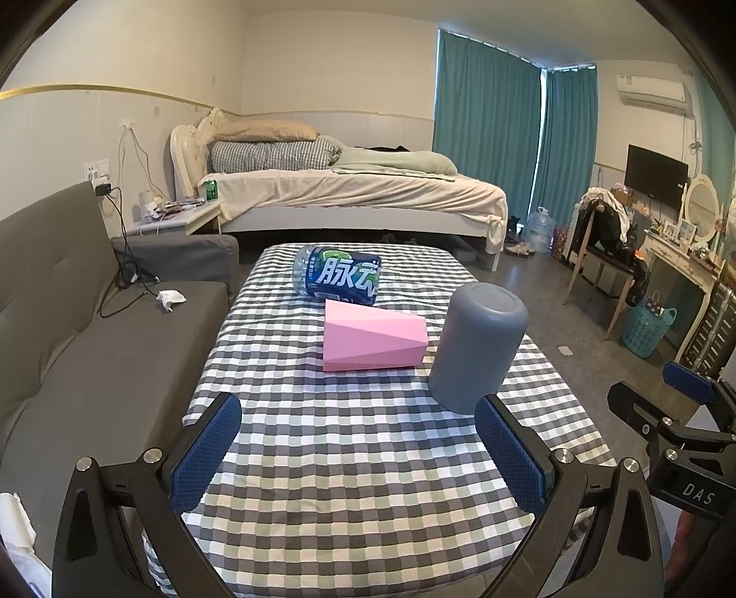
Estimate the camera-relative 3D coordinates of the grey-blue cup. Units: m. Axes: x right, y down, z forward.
(0.091, 0.024, 0.198)
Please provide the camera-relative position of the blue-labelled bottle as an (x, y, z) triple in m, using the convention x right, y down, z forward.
(-0.021, -0.050, 0.351)
